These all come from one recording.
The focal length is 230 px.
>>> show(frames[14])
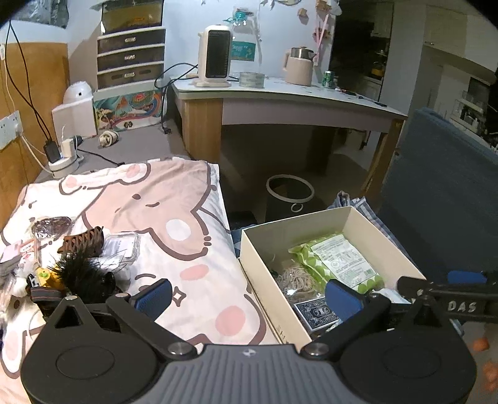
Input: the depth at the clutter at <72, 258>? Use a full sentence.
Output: In camera coordinates, the clutter at <72, 258> has a depth of 29.2 centimetres.
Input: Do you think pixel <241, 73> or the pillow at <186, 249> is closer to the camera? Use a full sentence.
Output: Of pixel <241, 73> and the pillow at <186, 249>, the one in front from the camera's view is the pillow at <186, 249>.
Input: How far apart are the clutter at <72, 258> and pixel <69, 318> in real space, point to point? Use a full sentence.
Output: Measured in 3D, the distance from the clutter at <72, 258> to pixel <69, 318> is 30.8 centimetres.
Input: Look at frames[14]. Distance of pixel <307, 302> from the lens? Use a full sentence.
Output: From the look of it, pixel <307, 302> is 37.7 centimetres from the camera.
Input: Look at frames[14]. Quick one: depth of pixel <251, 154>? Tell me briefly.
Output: Along the camera's viewing axis, pixel <251, 154> is 164.0 centimetres out.
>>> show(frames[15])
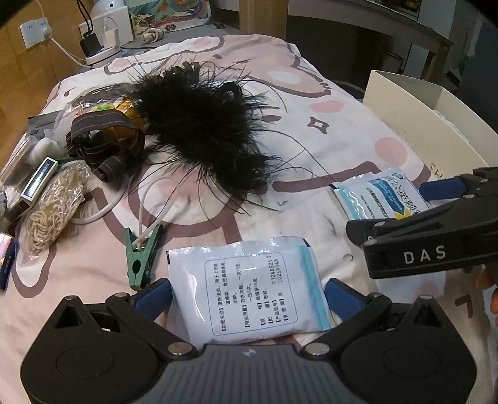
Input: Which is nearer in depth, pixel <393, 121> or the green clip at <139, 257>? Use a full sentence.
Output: Of pixel <393, 121> and the green clip at <139, 257>, nearest the camera position is the green clip at <139, 257>.
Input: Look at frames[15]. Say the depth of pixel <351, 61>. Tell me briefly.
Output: From the lens, pixel <351, 61> is about 130.9 centimetres away.
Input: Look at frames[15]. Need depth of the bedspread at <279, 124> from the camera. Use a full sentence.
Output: The distance from the camera to the bedspread at <279, 124> comes out to 24.2 centimetres.
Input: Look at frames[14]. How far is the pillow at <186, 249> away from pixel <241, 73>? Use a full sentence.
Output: Between the pillow at <186, 249> and pixel <241, 73>, the distance is 66.9 centimetres.
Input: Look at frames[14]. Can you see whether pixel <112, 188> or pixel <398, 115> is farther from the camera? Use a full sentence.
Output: Of pixel <112, 188> and pixel <398, 115>, the more distant from the viewpoint is pixel <398, 115>.
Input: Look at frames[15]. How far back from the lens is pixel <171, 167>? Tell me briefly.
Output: The distance between the lens and pixel <171, 167> is 20.8 centimetres.
